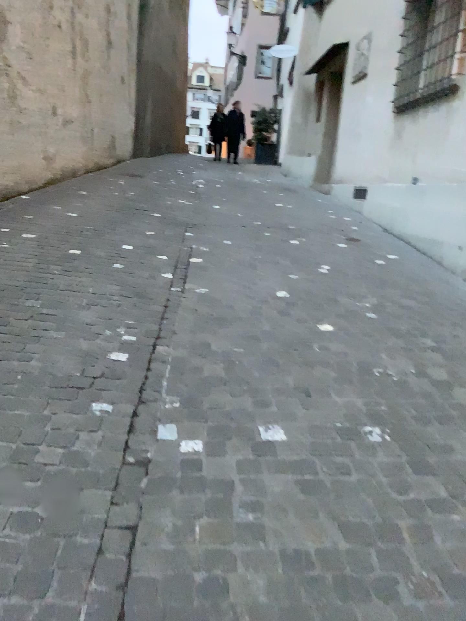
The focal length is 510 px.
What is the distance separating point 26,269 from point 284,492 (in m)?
2.81

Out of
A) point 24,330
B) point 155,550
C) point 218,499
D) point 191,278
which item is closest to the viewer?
point 155,550

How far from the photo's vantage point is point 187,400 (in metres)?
2.36

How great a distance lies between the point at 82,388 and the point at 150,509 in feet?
2.76

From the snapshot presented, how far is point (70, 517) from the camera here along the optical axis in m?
1.62

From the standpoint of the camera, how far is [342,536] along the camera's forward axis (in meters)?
1.62

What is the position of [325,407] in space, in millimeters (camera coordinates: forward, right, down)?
(2348, 426, 475)

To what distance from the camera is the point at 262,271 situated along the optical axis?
14.2 feet

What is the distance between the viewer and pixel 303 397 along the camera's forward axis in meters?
2.42

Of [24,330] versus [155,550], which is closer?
[155,550]

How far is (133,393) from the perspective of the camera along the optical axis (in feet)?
7.81

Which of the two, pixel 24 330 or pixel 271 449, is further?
pixel 24 330

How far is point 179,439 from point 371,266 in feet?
10.3

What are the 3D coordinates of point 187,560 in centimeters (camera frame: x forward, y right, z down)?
(150, -13, 75)

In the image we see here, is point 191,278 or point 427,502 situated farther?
point 191,278

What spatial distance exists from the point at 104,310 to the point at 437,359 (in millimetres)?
2019

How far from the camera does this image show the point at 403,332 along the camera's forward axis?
3.26 m

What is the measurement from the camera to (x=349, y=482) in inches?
73.5

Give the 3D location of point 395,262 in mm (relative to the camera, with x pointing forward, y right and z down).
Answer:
(4926, 1569, -400)

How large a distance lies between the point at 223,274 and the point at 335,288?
906 mm

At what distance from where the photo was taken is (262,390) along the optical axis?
2469mm

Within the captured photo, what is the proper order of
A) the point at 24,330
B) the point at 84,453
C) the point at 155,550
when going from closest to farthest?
the point at 155,550 < the point at 84,453 < the point at 24,330

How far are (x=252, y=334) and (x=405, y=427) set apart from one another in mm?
1124
